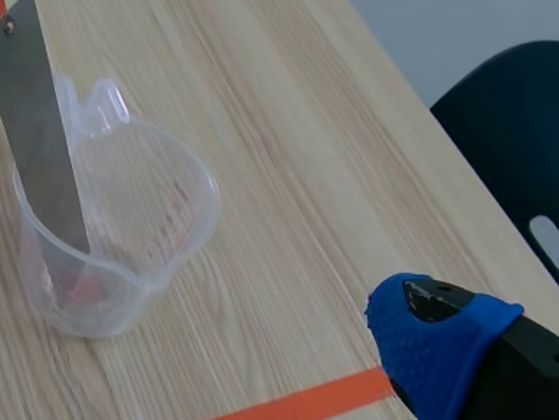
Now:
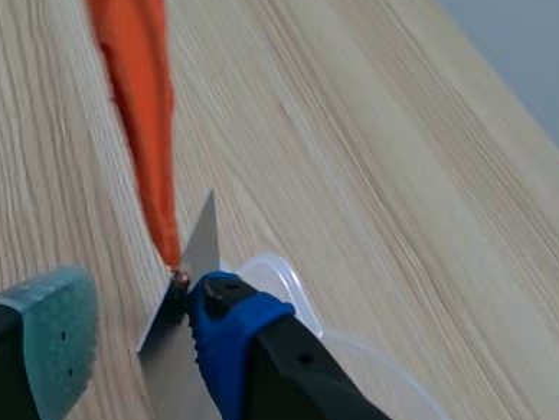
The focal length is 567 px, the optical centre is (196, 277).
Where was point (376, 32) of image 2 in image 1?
out of view
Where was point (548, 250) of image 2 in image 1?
[367, 129]
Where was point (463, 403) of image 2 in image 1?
[276, 220]
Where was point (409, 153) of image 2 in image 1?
[259, 56]
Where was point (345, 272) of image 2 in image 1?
[192, 132]
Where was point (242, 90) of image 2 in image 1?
[120, 4]
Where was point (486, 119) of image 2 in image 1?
[331, 35]
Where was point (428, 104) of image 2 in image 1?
[281, 22]
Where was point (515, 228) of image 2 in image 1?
[341, 113]
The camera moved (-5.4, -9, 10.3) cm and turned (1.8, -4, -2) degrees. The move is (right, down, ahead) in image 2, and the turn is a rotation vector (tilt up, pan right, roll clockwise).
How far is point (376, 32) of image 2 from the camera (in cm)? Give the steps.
Same point in image 1: out of view, so can't triangulate
Estimated depth: about 47.9 cm
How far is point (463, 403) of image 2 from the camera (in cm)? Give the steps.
Same point in image 1: (276, 220)
Lens distortion: small
With the camera's turn undone = (276, 220) rotated by (-1.8, 4, 2) degrees = (318, 241)
Shift in y = 241 - 403 = -162 px
Pixels from centre = 241 - 277 = -36 px
Depth = (focal length * move down - pixels from centre * move ahead) / shift = (567 * (-9) - (-36) * 10.3) / (-162) = (-5103 - (-370.8)) / (-162) = -4732.2 / (-162) = 29.2 cm
